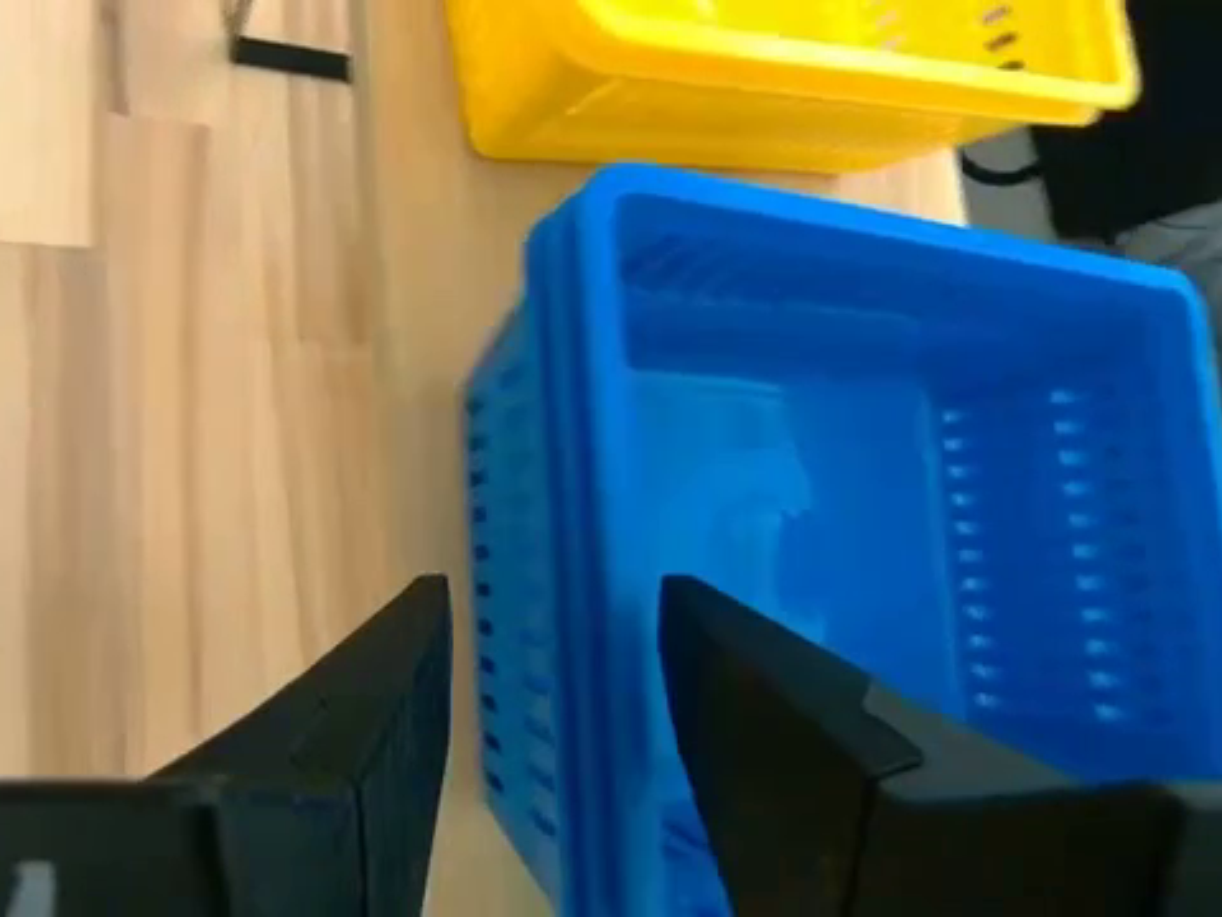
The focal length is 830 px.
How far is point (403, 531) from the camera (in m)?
0.166
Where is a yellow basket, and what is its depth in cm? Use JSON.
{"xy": [734, 85], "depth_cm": 14.0}
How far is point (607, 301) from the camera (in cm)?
10.9
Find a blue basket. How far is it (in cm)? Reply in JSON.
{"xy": [826, 403], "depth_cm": 19.7}
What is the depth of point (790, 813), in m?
0.072
